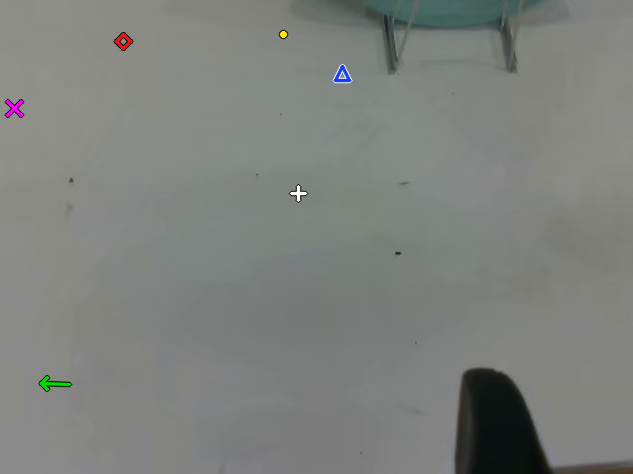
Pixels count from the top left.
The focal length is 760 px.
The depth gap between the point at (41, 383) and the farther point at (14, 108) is 0.086 m.
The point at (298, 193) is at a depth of 0.491 m.
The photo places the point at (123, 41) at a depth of 0.545 m.
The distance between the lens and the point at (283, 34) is 0.550 m.
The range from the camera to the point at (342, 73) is 0.536 m.
